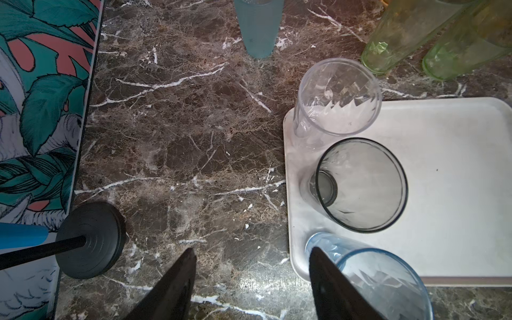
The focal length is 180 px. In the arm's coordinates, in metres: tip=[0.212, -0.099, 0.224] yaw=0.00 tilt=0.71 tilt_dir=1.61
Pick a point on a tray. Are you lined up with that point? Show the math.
Tray: pixel (457, 171)
Spot straight below the gripper: (255, 219)
Offset right in the image ≈ 0.331 m
Offset up in the image ≈ 0.072 m
Image right, in the arm's axes = (cos(yaw), sin(yaw)) = (cos(0.00), sin(0.00)) = (1.000, 0.000)
Image up, in the arm's axes = (-sin(yaw), cos(yaw)) = (0.000, 1.000)
Move = offset right × image right + offset up × image up = 0.331 × (1.000, 0.000) + 0.072 × (0.000, 1.000) = (0.331, 0.072) m
Target = tip + move = (0.212, -0.099) + (0.331, 0.072) = (0.543, -0.027) m
Distance to move = √(0.331² + 0.072²) = 0.339 m
Lined up (within 0.02 m)? 0.339 ≥ 0.02, so no
